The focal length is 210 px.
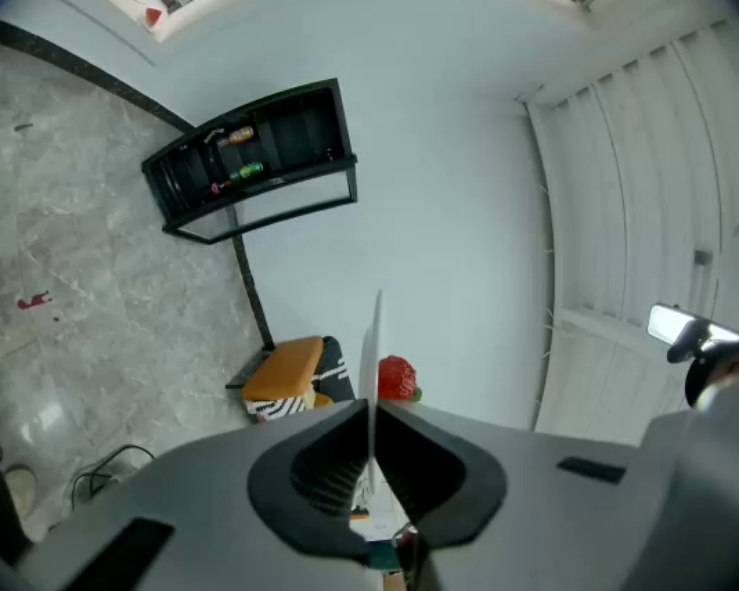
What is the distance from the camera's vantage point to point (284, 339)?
1.665 metres

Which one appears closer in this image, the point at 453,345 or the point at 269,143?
the point at 269,143

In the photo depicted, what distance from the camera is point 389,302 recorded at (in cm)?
158.1

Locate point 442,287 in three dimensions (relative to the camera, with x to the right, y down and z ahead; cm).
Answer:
(55.4, -6.4, 154.0)

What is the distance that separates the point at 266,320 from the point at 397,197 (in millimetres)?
1422

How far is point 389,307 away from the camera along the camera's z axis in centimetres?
158.9

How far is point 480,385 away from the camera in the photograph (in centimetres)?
171.5

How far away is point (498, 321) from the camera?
1.584 meters

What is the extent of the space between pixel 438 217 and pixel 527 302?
3.512ft

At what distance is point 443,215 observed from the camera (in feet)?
4.702

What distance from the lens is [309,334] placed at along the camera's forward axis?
165.2cm

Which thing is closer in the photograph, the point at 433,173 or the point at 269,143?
the point at 269,143

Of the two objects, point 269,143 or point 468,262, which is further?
point 468,262

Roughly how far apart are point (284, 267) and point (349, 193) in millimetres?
785

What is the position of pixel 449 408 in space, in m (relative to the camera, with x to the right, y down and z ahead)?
(0.757, 1.083, 1.768)

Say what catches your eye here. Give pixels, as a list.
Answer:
- plate (374, 348)
- strawberry (397, 377)

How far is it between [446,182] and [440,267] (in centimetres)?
64.4

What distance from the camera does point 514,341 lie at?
63.74 inches
